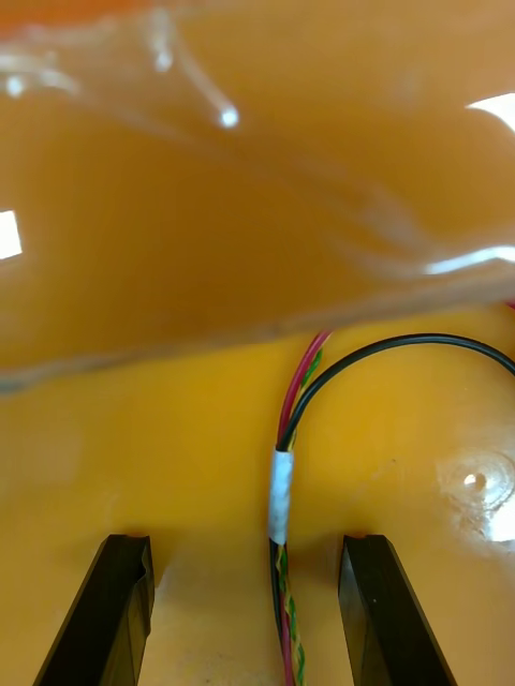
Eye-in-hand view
distance camera point (x=305, y=511)
Use centimetres. Tell me briefly. It's about 10.0 centimetres away.
From this vantage point, how far off is point (x=369, y=183) (centimetres)? Tell me briefly. About 7.9 centimetres.
What's the range from the camera to point (x=140, y=261) (centimetres)? Tell me briefly. 8.3 centimetres from the camera.
Estimate the distance between the camera and point (x=308, y=219). Use centimetres. Tell me briefly. That's 8.0 centimetres.
From this vantage point, how far off is point (x=233, y=455) (centimetres)? Tell me briefly. I'd estimate 9.6 centimetres.
Compute the norm of the vector from point (x=140, y=261) to point (x=233, y=455). Use centimetres. Tell me briefly. Roughly 4.7 centimetres.
